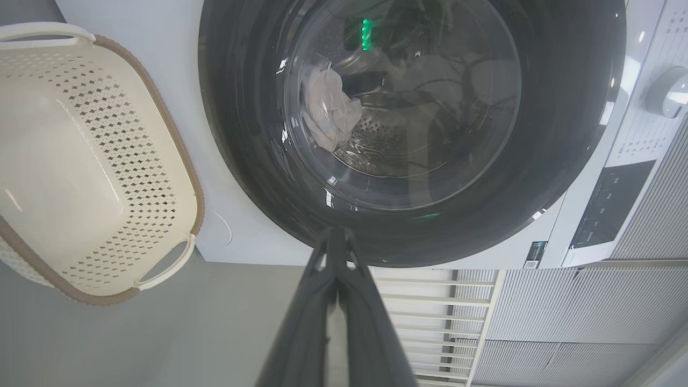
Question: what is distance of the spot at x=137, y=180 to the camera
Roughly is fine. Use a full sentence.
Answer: The photo places the spot at x=137, y=180 at a depth of 0.40 m.

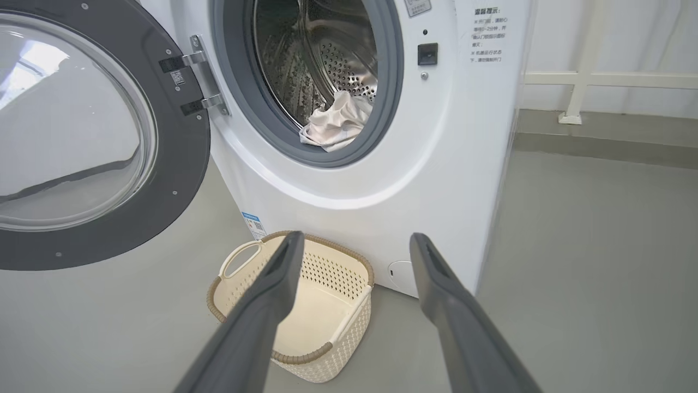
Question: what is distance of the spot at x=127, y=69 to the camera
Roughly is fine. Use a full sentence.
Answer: The photo places the spot at x=127, y=69 at a depth of 0.36 m.

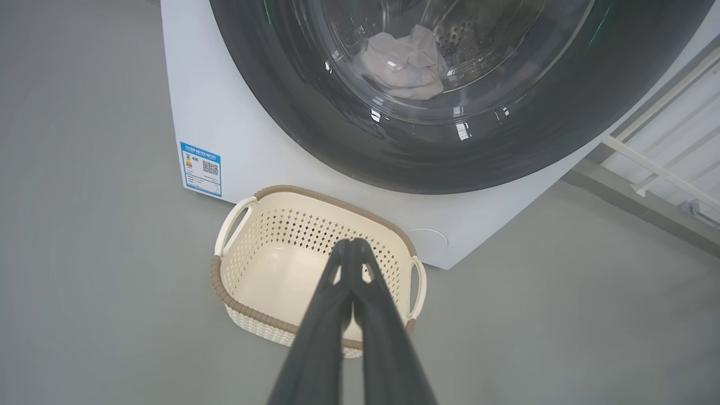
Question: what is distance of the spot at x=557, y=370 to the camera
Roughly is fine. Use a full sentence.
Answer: The photo places the spot at x=557, y=370 at a depth of 0.52 m.

